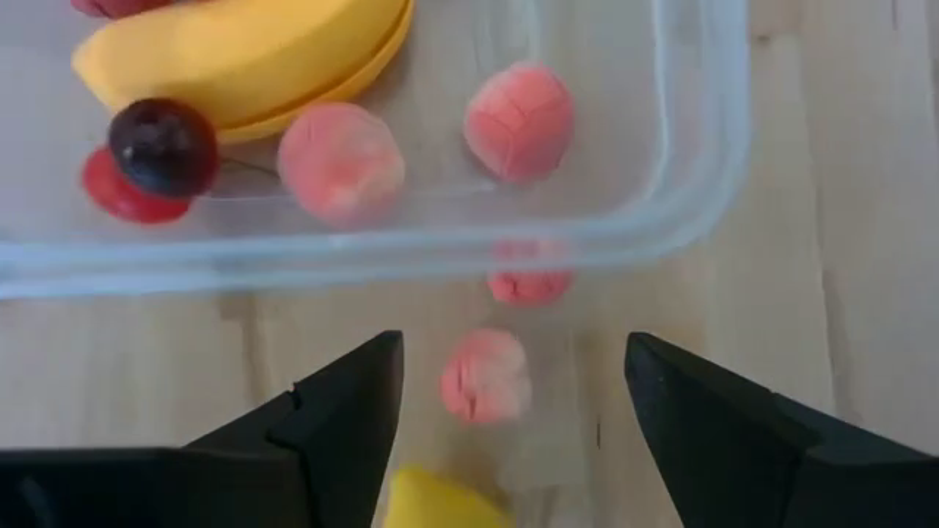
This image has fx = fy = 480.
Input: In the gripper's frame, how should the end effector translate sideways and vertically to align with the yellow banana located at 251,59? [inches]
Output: It's 2.5 inches to the left and 2.5 inches up in the gripper's frame.
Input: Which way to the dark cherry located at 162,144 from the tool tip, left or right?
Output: Left!
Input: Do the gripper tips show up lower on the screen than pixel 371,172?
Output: Yes.
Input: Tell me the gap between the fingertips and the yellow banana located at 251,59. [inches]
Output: The gap is 3.7 inches.
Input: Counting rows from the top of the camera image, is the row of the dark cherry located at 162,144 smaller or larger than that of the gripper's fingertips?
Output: The row number is smaller for the dark cherry located at 162,144.
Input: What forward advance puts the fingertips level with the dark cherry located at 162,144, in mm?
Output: 14 millimeters.
